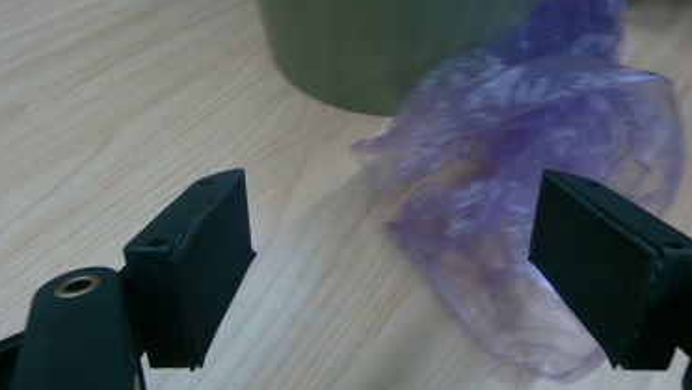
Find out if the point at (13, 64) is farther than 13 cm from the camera Yes
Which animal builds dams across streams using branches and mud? The beaver
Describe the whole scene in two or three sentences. A thin, see-through purple bag lies crumpled on a pale surface with a wood-grain pattern. Behind it is the lower part of a green, rounded container. Dark gripper fingers reach in from the left and right sides of the view.
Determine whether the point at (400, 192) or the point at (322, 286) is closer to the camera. The point at (322, 286)
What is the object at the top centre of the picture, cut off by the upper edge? A green bucket-like container
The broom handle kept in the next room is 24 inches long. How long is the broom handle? The broom handle is 24 inches long.
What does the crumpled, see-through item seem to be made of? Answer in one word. Plastic
